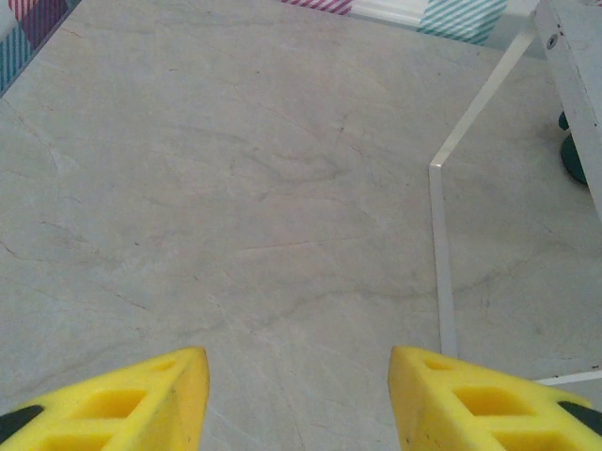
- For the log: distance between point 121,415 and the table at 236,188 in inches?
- I'd say 10.1 inches.
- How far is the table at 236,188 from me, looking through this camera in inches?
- 12.5 inches or so.
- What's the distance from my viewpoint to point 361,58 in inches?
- Close to 16.4 inches.
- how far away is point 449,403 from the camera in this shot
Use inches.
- Approximately 2.5 inches.
